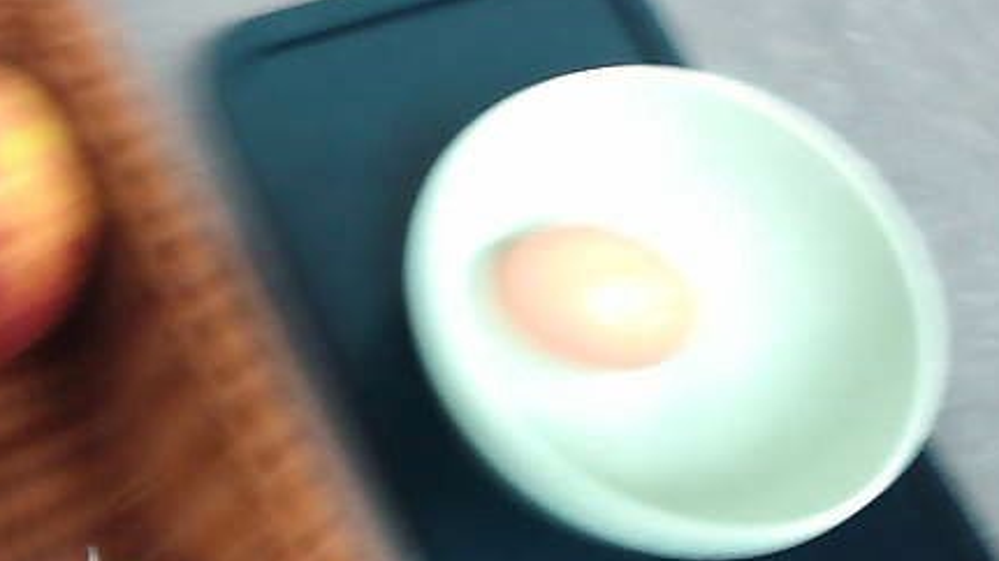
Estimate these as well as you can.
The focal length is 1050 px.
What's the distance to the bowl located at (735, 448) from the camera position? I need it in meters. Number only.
0.302

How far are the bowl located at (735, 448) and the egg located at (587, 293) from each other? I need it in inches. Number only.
2.5

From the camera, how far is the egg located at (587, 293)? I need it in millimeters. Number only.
323

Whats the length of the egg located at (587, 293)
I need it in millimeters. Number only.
67

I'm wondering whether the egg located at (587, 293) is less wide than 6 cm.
yes

